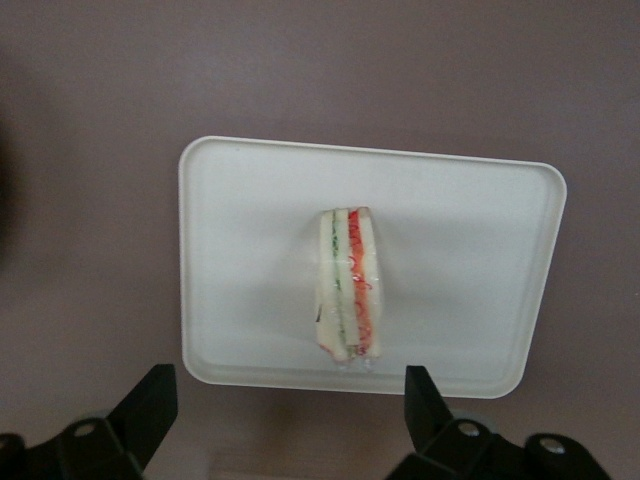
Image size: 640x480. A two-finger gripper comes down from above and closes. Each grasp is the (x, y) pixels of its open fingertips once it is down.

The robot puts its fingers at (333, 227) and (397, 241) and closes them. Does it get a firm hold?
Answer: No

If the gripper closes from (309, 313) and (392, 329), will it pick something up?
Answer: Yes

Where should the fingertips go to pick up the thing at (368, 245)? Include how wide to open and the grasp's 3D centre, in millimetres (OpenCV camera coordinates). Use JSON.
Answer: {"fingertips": [[316, 313], [386, 328]], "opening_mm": 64, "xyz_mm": [26, 68, 346]}

